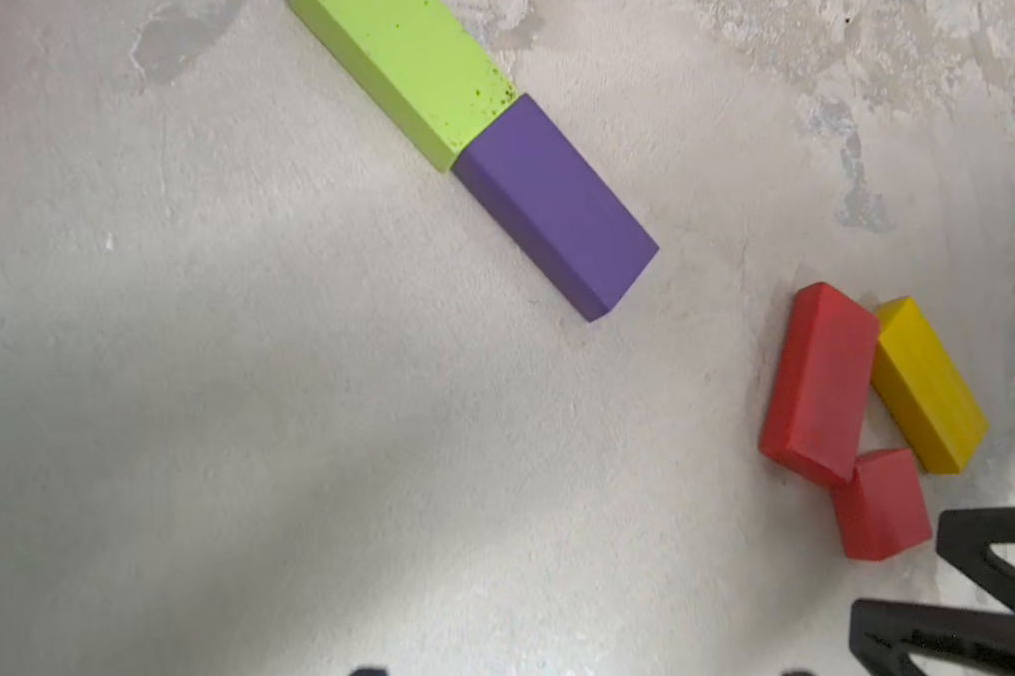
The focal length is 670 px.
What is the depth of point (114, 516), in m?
0.14
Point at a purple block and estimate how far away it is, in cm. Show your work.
Pixel: (526, 174)
Edges: (486, 128), (627, 288)
Size in the image = √((627 - 486)² + (288 - 128)²) = 213 px
Physical size ≈ 5.9 cm
Distance from the camera = focal length × physical size / size in the image = 670 × 5.9 / 213 = 18.6 cm
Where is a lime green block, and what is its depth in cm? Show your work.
Pixel: (366, 3)
Edges: (359, 82), (443, 6)
Size in the image = √((443 - 359)² + (82 - 6)²) = 113 px
Physical size ≈ 3.2 cm
Distance from the camera = focal length × physical size / size in the image = 670 × 3.2 / 113 = 19.0 cm
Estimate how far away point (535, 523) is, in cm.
18.8
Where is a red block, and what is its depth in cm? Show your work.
Pixel: (813, 428)
Edges: (801, 475), (845, 296)
Size in the image = √((845 - 801)² + (475 - 296)²) = 184 px
Physical size ≈ 6.4 cm
Distance from the camera = focal length × physical size / size in the image = 670 × 6.4 / 184 = 23.3 cm
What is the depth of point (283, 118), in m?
0.18
